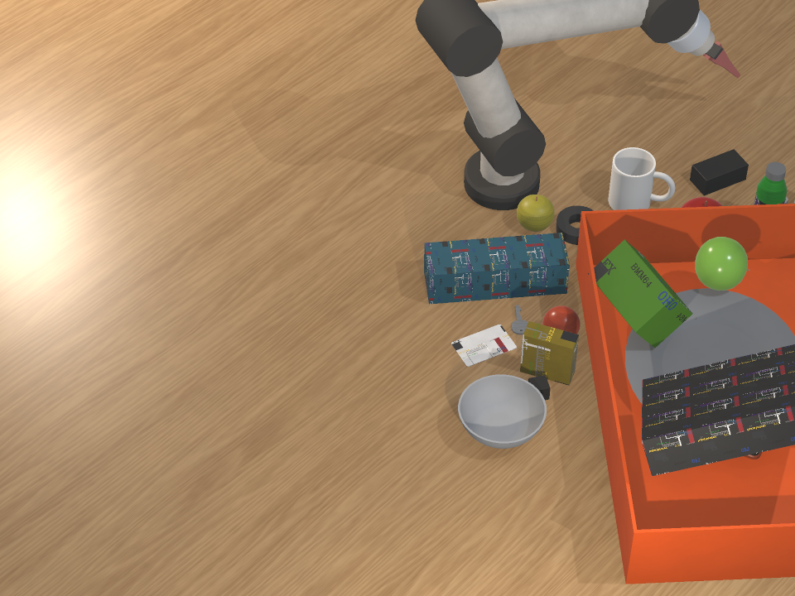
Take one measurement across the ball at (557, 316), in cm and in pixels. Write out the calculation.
Physical size ≈ 5.2 cm
Edge pixels: (545, 313), (579, 322)
Apparent size = √((579 - 545)² + (322 - 313)²) = 35 px
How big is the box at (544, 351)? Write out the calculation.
Physical size ≈ 8.2 cm
Edge pixels: (522, 345), (575, 360)
Apparent size = √((575 - 522)² + (360 - 345)²) = 55 px
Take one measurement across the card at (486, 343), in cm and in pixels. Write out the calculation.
Physical size ≈ 8.2 cm
Edge pixels: (459, 354), (508, 336)
Apparent size = √((508 - 459)² + (354 - 336)²) = 52 px
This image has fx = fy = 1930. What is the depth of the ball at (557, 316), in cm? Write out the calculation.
Distance = focal length × physical size / apparent size = 1930 × 5.2 / 35 = 286.7 cm
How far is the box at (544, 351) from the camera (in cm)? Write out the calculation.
Distance = focal length × physical size / apparent size = 1930 × 8.2 / 55 = 287.7 cm
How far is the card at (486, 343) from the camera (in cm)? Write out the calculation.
Distance = focal length × physical size / apparent size = 1930 × 8.2 / 52 = 304.3 cm
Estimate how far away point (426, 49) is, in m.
3.39
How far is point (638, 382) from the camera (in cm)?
283.5
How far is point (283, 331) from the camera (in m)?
2.94
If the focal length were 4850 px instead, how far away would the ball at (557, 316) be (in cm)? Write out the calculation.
Distance = focal length × physical size / apparent size = 4850 × 5.2 / 35 = 720.6 cm
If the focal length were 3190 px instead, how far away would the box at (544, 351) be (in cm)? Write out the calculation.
Distance = focal length × physical size / apparent size = 3190 × 8.2 / 55 = 475.6 cm
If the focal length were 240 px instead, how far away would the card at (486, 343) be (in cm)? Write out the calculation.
Distance = focal length × physical size / apparent size = 240 × 8.2 / 52 = 37.8 cm
